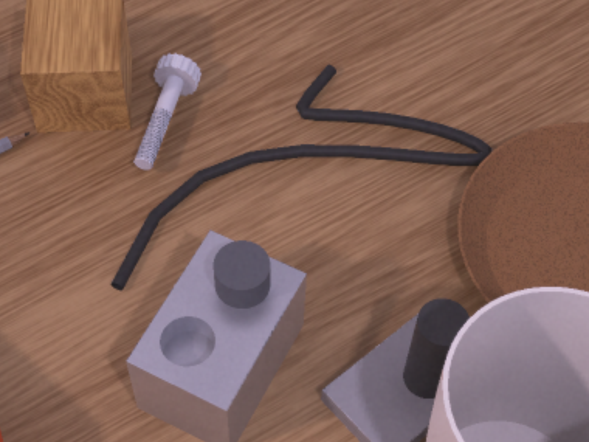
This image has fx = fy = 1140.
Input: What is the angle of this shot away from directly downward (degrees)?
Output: 32
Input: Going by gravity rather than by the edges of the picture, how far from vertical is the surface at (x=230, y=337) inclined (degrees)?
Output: 90
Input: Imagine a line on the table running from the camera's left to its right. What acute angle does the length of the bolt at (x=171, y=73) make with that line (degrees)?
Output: 76
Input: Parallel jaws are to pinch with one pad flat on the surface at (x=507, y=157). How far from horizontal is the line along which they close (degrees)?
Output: 47
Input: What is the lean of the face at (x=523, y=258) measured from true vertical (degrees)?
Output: 90
